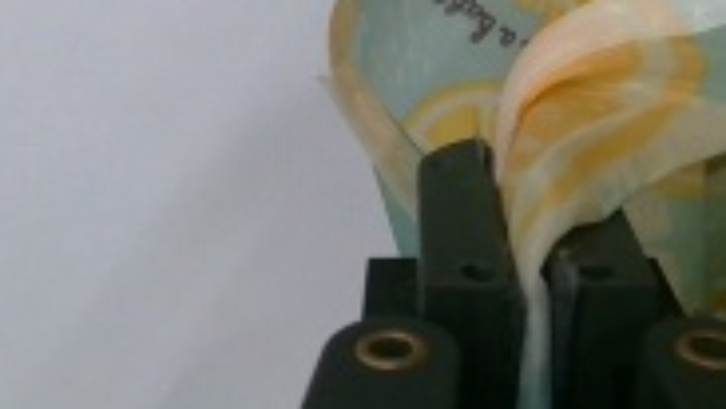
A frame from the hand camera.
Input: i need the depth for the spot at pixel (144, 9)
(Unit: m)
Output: Close to 0.234 m.
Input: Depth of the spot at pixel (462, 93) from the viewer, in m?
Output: About 0.138 m from the camera.
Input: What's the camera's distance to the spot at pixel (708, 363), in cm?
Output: Its depth is about 6.9 cm.
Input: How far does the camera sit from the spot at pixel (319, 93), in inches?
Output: The camera is 8.2 in from the spot at pixel (319, 93).
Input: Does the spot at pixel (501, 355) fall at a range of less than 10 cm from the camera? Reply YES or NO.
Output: YES
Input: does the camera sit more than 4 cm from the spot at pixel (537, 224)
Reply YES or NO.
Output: YES
